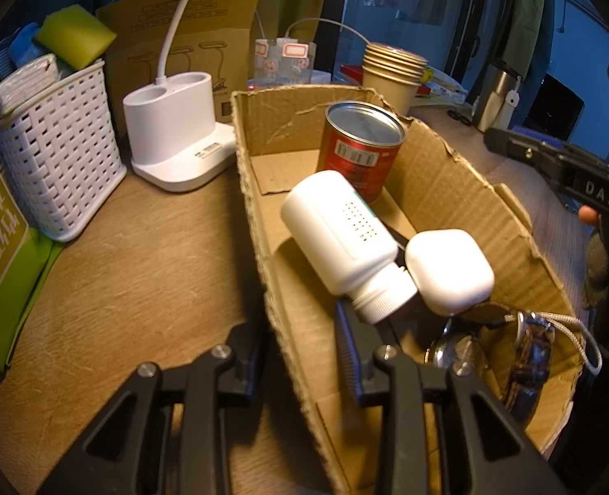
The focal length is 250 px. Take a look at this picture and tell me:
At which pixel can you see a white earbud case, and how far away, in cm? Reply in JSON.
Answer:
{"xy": [450, 271], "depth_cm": 10.4}

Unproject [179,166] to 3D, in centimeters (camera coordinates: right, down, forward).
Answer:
(-10.3, -6.7, 18.2)

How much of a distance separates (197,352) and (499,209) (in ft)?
0.587

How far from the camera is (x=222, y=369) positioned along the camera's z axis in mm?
72

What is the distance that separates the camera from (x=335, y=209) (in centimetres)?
11.5

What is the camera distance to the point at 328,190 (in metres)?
0.119

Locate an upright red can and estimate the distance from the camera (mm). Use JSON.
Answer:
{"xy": [358, 151], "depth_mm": 139}

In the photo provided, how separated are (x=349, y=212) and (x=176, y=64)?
234mm

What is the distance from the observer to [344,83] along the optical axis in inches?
16.42

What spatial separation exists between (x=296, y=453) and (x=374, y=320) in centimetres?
7.4

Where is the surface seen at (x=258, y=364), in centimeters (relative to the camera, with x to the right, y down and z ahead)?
(-1.7, 4.4, 8.5)

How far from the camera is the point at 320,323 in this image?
128 millimetres

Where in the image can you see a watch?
(527, 359)

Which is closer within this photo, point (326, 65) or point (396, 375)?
point (396, 375)

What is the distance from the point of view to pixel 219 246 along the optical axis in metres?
0.153

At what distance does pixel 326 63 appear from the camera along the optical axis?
0.477 metres

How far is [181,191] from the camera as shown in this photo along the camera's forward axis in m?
0.179

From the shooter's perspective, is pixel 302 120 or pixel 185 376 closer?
pixel 185 376

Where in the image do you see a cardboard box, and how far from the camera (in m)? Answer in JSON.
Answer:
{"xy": [458, 171], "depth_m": 0.129}

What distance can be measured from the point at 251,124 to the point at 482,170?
310 millimetres

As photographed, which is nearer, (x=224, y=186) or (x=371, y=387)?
(x=371, y=387)
